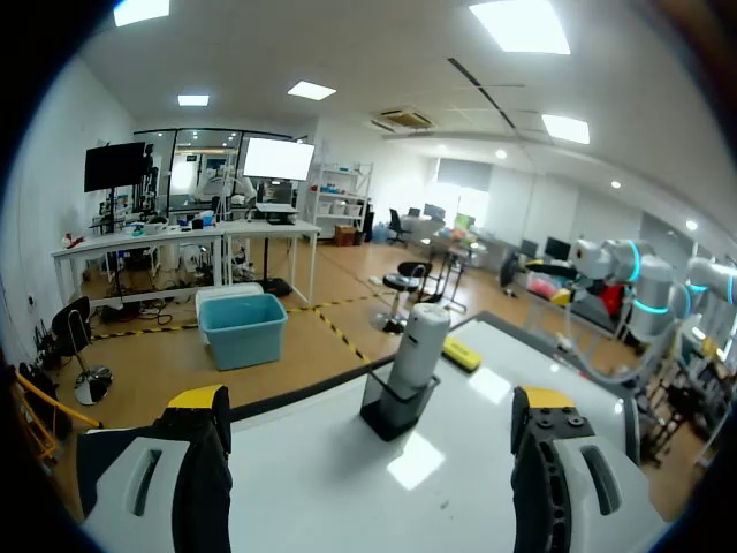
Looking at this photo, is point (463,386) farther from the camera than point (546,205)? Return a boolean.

False

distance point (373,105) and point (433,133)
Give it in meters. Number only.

1.43

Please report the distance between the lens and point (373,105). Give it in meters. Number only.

3.11

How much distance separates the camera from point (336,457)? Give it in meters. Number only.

0.26

